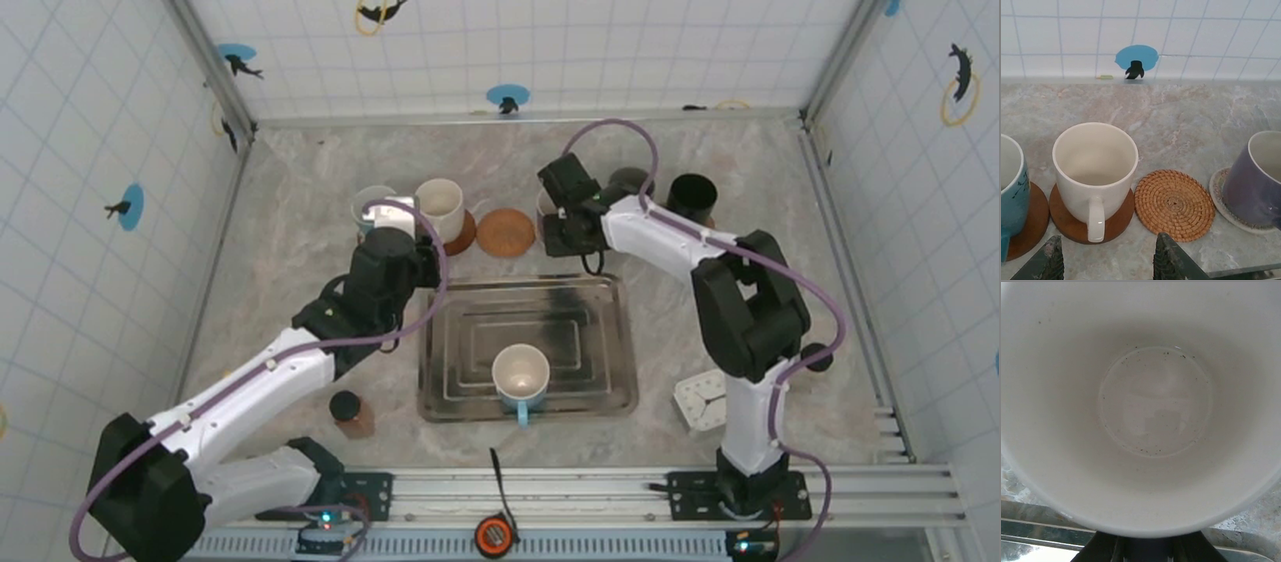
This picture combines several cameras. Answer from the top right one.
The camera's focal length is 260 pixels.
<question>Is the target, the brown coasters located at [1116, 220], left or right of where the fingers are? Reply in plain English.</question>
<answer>From what I can see, right.</answer>
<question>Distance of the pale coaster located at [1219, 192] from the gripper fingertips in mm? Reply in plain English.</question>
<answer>304 millimetres away.</answer>
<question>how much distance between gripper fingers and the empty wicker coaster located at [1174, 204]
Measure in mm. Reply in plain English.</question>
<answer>265 millimetres, roughly.</answer>
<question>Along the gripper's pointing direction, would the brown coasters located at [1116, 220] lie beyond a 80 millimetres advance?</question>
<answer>yes</answer>
